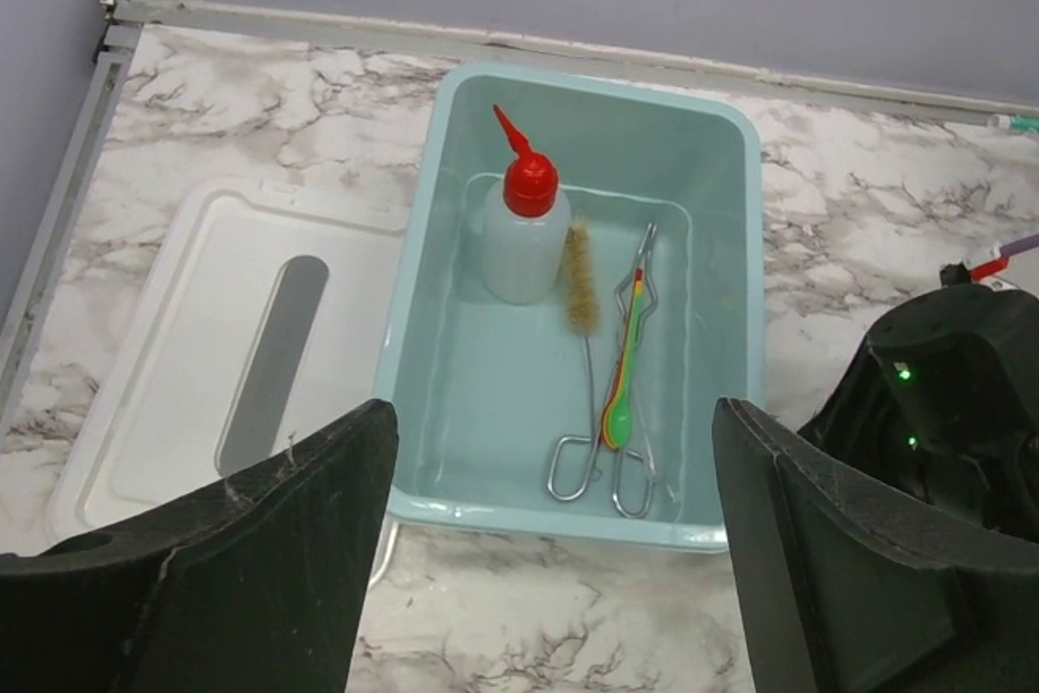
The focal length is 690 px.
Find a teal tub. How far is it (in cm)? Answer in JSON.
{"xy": [652, 152], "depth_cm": 50.3}
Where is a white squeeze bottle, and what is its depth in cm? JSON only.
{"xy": [527, 212], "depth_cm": 43.7}
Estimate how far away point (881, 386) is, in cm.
38.9
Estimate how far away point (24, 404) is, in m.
0.459
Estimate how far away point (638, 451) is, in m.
0.512
